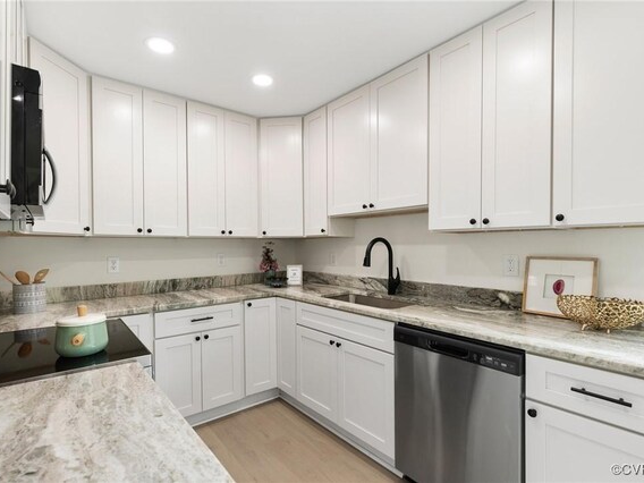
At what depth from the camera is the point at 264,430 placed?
7.75 ft

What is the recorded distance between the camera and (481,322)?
1613 mm

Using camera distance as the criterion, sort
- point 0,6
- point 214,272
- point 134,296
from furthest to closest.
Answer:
1. point 214,272
2. point 134,296
3. point 0,6

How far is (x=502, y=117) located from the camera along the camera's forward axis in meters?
1.70

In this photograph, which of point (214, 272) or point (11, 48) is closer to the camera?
point (11, 48)

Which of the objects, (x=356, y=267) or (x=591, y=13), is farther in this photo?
(x=356, y=267)

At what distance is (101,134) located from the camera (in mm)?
2240

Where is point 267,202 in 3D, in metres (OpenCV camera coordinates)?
(-0.50, -0.35, 3.05)

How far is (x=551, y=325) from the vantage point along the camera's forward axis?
153 centimetres

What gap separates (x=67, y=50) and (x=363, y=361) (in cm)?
250

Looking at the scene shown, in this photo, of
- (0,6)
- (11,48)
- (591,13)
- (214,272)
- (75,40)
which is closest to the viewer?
(0,6)

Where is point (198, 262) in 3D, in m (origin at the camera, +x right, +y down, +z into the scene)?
(-1.10, 0.19, 3.00)

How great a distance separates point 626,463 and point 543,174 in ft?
3.68

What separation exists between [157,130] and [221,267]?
1.27 metres

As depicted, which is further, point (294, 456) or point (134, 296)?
point (134, 296)

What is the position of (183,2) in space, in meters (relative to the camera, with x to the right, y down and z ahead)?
(-0.65, -1.11, 1.57)

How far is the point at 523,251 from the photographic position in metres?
1.90

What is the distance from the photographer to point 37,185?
1005 mm

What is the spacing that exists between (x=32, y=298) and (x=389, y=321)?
82.4 inches

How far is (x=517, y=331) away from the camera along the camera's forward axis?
4.73 ft

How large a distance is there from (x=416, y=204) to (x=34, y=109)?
182 cm

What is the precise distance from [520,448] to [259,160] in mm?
2690

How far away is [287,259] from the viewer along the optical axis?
3.58 metres
